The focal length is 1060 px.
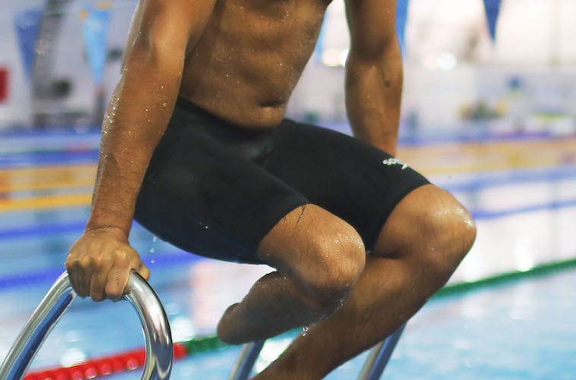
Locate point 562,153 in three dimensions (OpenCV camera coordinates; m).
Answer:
(4.69, -0.62, 17.81)

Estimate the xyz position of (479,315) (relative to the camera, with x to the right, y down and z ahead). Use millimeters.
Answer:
(944, 614, 5211)

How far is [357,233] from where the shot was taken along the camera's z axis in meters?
1.47

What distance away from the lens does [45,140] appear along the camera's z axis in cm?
1982

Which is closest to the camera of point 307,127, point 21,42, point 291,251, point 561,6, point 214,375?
point 291,251

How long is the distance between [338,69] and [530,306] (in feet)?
68.5

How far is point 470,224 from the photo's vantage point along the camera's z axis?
1627 millimetres

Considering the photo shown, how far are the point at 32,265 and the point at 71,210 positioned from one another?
3.01 metres

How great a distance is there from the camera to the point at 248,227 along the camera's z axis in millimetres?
1491

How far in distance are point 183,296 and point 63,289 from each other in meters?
4.22

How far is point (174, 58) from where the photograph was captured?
4.88ft

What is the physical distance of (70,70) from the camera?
24227 millimetres

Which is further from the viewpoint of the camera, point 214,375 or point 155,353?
point 214,375

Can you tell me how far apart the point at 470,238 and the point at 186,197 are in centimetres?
44

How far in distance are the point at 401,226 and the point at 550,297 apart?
13.9ft

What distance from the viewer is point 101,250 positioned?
4.71 ft

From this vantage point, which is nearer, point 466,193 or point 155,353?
point 155,353

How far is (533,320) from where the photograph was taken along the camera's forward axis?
200 inches

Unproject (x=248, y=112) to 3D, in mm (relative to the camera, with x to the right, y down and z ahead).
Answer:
(-62, -123, 1676)

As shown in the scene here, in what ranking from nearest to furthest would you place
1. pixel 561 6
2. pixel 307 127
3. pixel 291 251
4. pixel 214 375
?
1. pixel 291 251
2. pixel 307 127
3. pixel 214 375
4. pixel 561 6

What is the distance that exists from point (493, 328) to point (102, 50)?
11577 mm

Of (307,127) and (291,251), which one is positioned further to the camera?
(307,127)

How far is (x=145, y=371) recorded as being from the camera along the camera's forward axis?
1.50m
